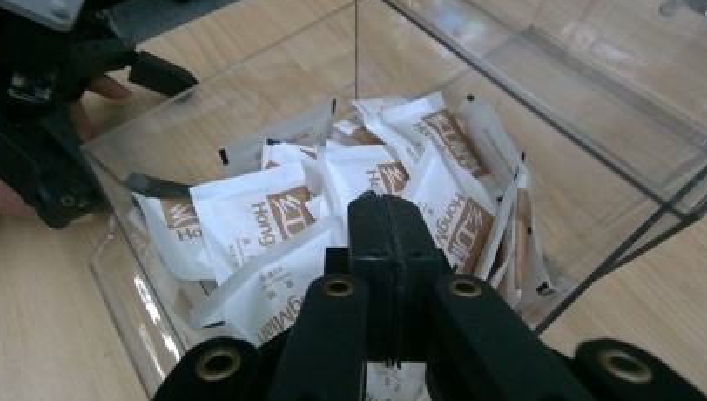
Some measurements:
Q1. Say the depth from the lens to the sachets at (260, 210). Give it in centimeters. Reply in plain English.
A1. Along the camera's viewing axis, the sachets at (260, 210) are 16.1cm out.

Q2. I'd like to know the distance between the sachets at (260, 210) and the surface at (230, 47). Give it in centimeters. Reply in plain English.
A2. The direct distance between the sachets at (260, 210) and the surface at (230, 47) works out to 20.5cm.

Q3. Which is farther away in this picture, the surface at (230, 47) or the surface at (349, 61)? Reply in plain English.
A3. Between the surface at (230, 47) and the surface at (349, 61), the greater distance from the camera belongs to the surface at (230, 47).

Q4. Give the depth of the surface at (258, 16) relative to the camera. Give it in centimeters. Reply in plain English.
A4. The scene depth at the surface at (258, 16) is 32.7cm.

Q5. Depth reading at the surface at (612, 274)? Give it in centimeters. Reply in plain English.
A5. The surface at (612, 274) is at a depth of 21.2cm.

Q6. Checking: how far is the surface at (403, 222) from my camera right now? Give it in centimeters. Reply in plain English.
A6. The surface at (403, 222) is at a depth of 9.9cm.

